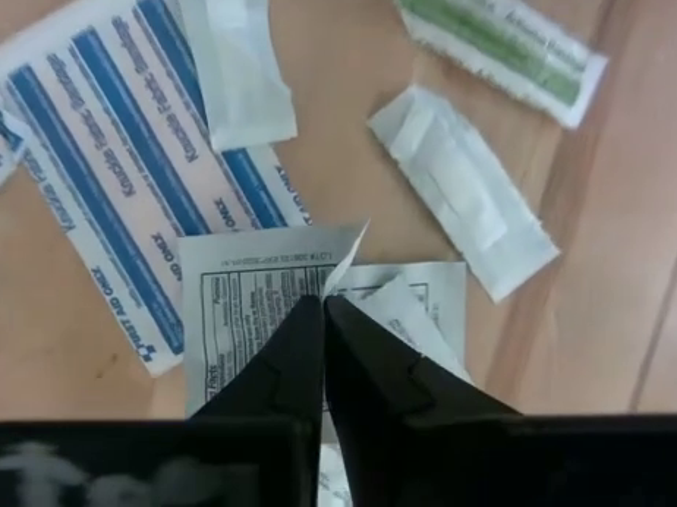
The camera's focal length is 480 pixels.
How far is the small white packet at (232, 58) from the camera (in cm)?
11.5
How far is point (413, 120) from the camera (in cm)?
12.2
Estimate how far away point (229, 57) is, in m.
0.12
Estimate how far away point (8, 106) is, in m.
0.12
